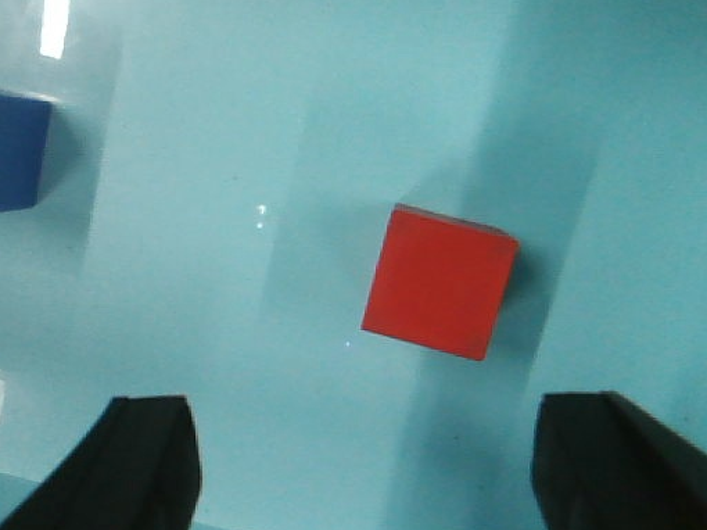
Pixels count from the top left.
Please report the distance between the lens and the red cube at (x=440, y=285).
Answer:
It's roughly 186mm from the lens.
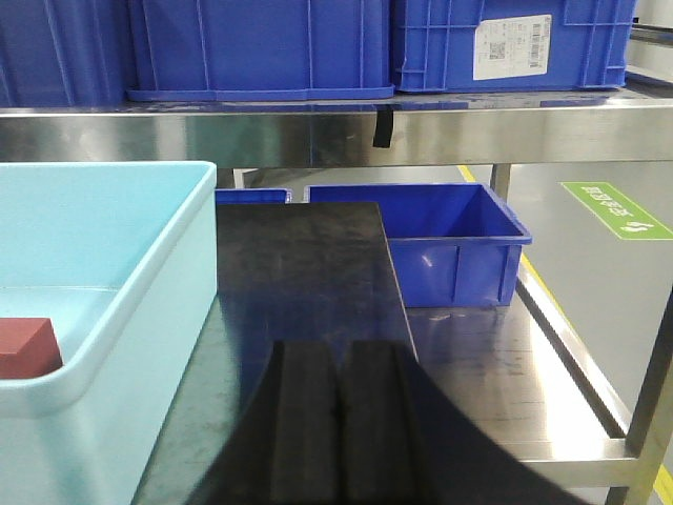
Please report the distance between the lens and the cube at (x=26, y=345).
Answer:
It's roughly 279mm from the lens.
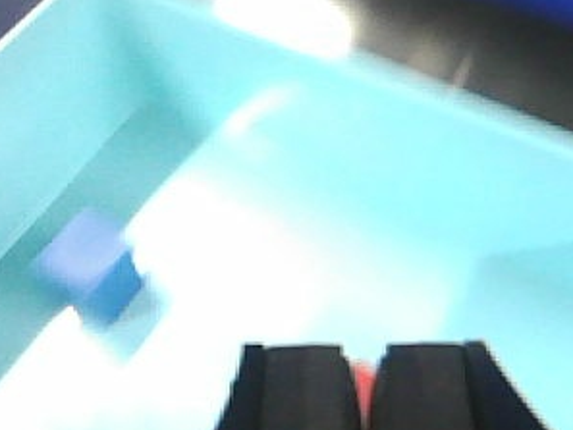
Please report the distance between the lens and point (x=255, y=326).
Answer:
It's roughly 453mm from the lens.
